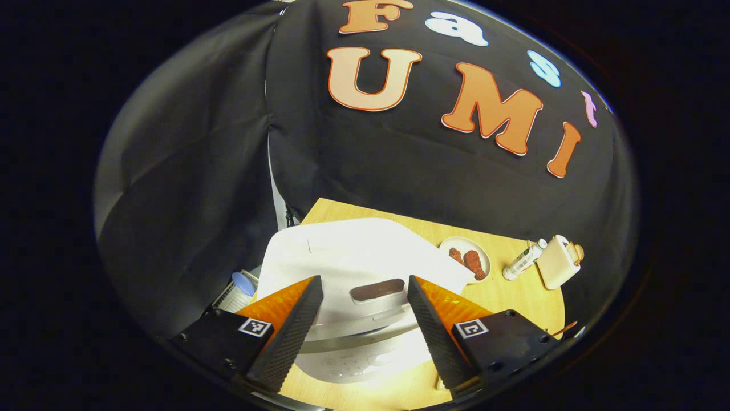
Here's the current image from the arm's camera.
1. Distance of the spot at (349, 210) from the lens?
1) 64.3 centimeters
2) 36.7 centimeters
1
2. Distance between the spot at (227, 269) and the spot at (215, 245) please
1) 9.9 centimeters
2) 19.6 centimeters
2
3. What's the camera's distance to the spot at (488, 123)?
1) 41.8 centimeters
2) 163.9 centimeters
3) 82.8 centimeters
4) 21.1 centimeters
1
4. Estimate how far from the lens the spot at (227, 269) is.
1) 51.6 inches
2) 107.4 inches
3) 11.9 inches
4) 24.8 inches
4
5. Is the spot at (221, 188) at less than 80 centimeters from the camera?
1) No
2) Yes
2
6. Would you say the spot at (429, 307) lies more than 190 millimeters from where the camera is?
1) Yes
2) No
2
